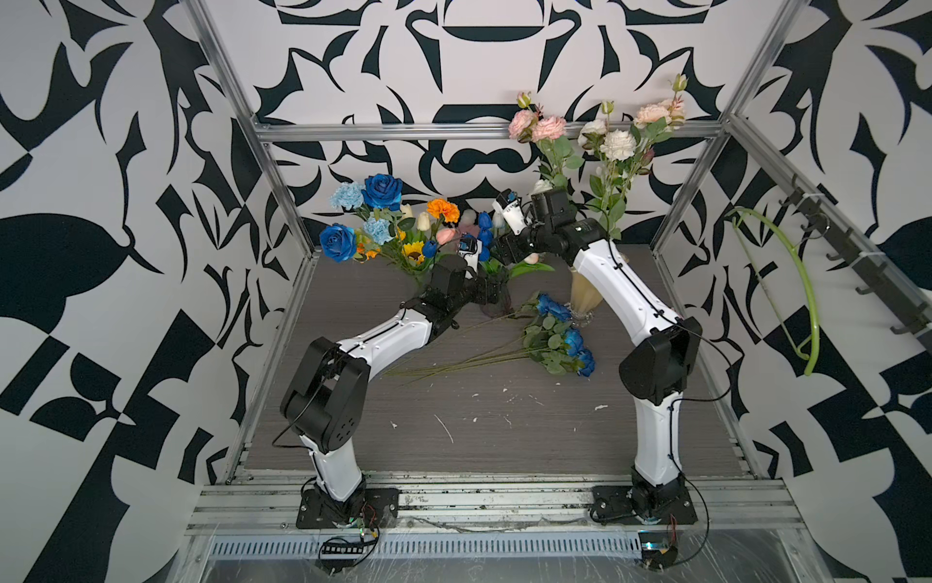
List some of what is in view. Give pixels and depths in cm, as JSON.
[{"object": "blue rose low", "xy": [573, 362], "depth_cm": 93.2}, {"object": "blue rose", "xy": [545, 305], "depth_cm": 102.5}, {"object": "black hook rail", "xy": [857, 250], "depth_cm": 60.9}, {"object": "mixed sunflower bouquet", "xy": [371, 217], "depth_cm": 66.8}, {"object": "green curved hose", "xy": [812, 366], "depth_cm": 68.3}]
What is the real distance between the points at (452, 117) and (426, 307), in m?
0.542
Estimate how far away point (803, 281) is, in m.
0.695
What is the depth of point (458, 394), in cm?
91.3
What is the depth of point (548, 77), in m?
0.870
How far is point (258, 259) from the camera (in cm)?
99.5
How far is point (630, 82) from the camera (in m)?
0.883
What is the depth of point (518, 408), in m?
0.898
